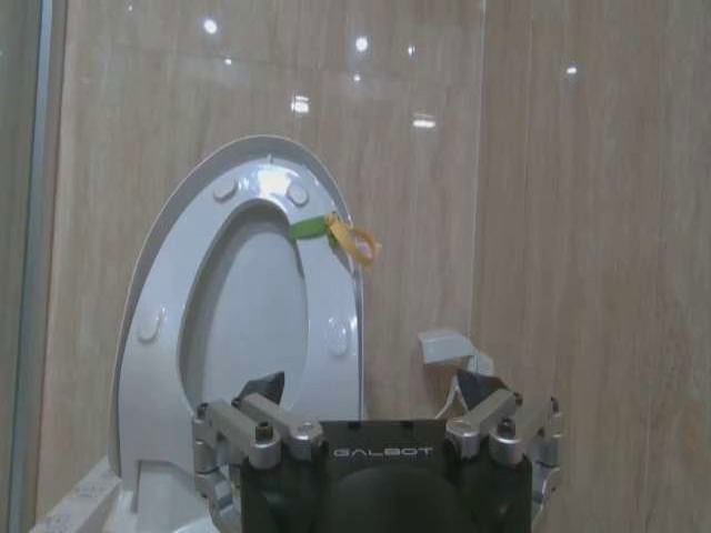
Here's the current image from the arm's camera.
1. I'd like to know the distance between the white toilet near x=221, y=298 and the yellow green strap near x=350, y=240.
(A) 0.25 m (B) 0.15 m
(A)
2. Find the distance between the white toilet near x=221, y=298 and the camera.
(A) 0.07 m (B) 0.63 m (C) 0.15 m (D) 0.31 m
(B)
